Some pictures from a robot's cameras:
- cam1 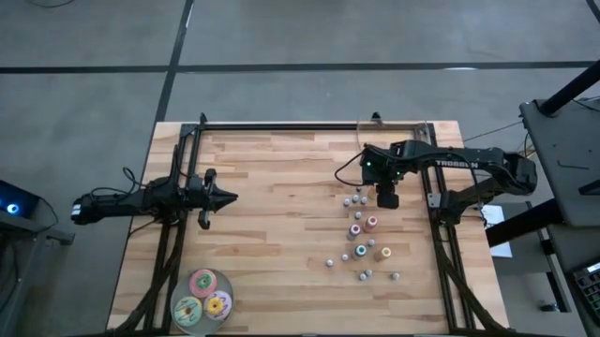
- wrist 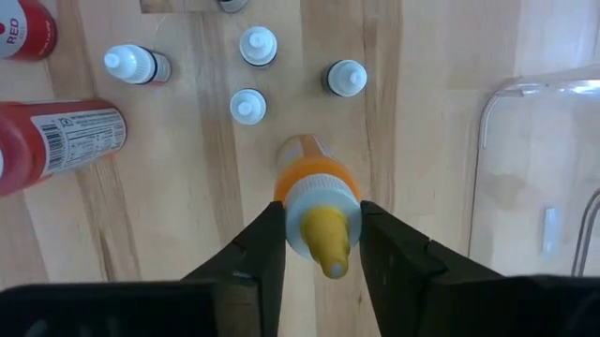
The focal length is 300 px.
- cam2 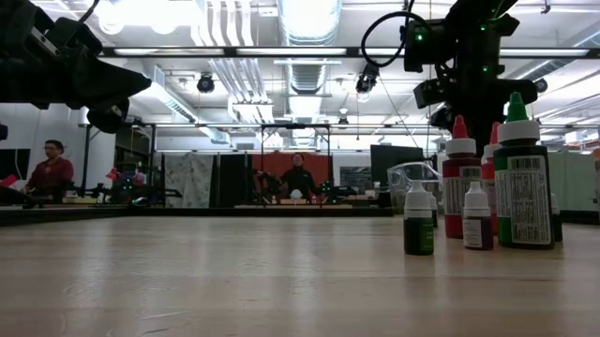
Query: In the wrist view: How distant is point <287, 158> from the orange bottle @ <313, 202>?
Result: From the orange bottle @ <313, 202> to point <287, 158> it is 2.2 in.
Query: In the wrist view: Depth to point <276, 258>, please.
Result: Measured from the camera, point <276, 258> is 3.1 in away.
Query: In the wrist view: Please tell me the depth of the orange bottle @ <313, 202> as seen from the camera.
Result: The range from the camera to the orange bottle @ <313, 202> is 3.8 in.
